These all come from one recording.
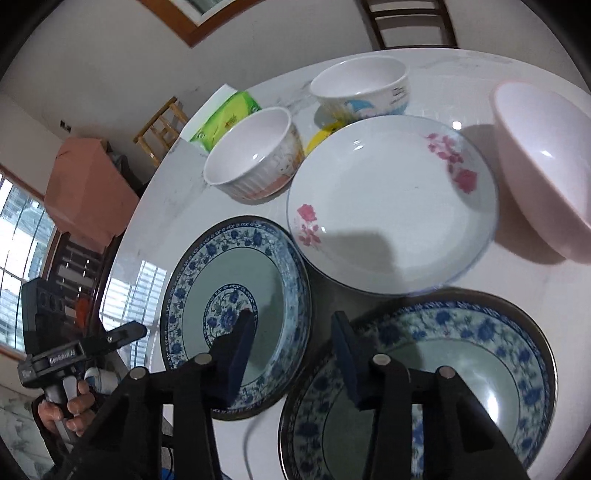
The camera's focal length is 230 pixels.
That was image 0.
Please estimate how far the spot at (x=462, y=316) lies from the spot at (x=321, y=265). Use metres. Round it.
About 0.11 m.
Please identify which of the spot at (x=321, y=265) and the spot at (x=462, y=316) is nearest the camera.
The spot at (x=462, y=316).
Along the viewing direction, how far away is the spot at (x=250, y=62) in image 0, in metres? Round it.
About 0.81 m.
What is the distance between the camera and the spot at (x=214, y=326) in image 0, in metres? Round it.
About 0.22 m.
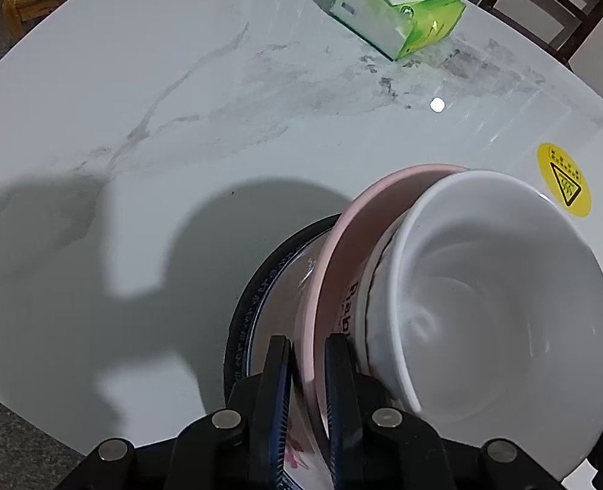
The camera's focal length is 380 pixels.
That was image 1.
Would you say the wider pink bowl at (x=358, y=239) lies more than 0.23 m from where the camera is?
No.
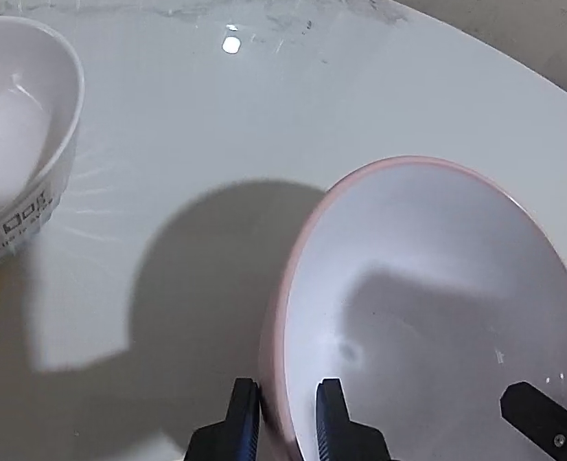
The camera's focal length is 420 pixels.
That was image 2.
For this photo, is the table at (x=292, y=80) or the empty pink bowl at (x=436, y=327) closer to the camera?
The empty pink bowl.
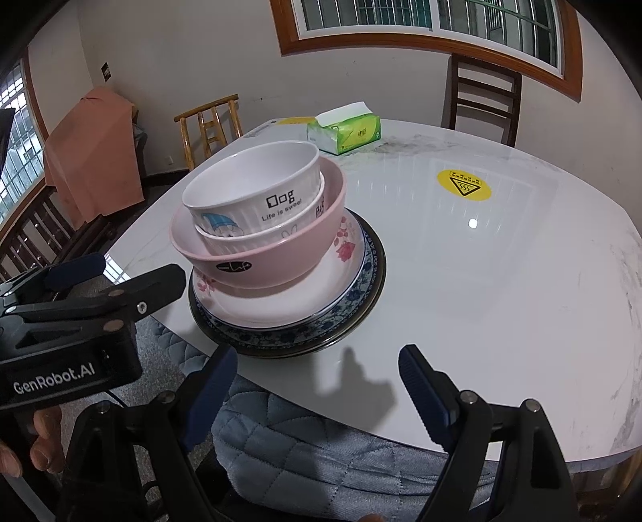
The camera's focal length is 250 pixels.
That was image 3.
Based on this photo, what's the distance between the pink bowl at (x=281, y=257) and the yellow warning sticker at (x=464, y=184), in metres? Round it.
About 0.35 m.
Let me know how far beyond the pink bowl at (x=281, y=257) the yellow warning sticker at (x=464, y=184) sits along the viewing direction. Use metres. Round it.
About 0.18 m.
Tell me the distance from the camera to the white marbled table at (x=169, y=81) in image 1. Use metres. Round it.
About 0.27 m.
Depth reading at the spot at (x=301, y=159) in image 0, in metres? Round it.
About 0.23 m.
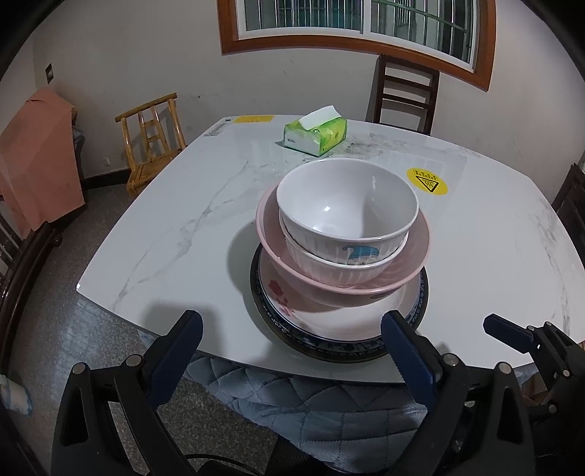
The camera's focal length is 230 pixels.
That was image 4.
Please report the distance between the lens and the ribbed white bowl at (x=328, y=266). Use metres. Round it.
About 0.16 m.
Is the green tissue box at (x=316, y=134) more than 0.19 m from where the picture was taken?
Yes.
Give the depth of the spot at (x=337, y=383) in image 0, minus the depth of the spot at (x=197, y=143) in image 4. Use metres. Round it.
-0.40 m.
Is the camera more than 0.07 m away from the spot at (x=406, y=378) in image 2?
Yes.
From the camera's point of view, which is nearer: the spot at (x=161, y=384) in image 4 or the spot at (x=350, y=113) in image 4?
The spot at (x=161, y=384) in image 4.
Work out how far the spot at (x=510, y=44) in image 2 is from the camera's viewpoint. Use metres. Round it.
About 1.14 m.
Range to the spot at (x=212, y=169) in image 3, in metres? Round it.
About 0.20 m.
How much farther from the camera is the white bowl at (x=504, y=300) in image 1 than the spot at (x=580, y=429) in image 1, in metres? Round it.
About 0.05 m.
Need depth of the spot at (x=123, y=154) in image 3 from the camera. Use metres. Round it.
About 1.35 m.
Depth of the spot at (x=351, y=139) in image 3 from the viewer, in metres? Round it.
About 0.42 m.
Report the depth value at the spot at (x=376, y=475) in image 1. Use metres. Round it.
About 0.06 m.
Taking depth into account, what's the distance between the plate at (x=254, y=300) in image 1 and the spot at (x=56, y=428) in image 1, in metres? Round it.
About 0.14 m.
